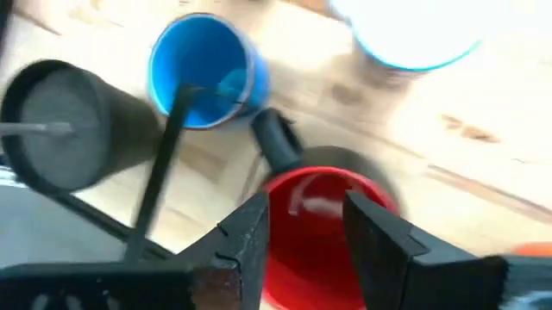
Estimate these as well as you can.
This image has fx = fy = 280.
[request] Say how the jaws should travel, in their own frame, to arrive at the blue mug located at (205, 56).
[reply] The fingertips will meet the blue mug located at (205, 56) after a gripper-frame move of 81 mm left, 51 mm up and 180 mm forward.
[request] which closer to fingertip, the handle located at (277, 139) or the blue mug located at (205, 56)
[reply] Between the blue mug located at (205, 56) and the handle located at (277, 139), the end-of-arm tool is nearest to the handle.
